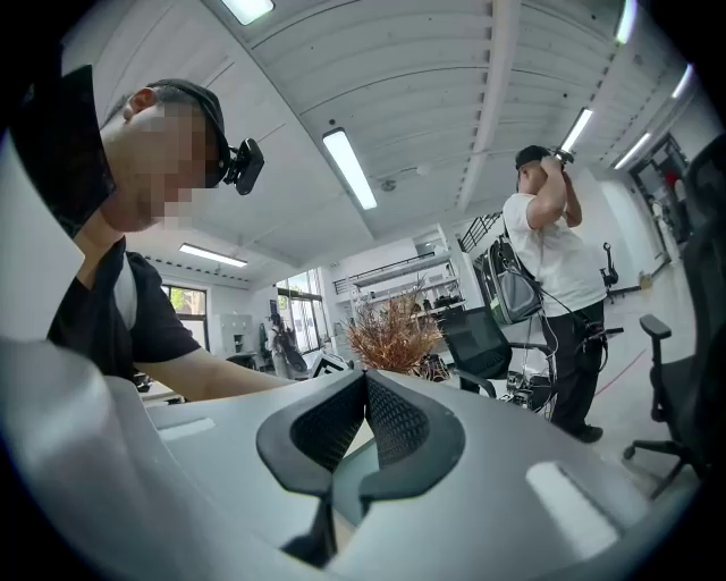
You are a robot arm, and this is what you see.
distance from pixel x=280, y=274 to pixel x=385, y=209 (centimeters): 304
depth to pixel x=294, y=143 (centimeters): 135
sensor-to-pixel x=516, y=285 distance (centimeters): 60
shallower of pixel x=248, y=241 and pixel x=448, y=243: pixel x=248, y=241
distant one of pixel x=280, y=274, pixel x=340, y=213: pixel x=280, y=274
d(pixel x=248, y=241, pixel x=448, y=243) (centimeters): 368
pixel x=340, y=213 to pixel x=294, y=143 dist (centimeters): 142
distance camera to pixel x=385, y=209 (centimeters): 286
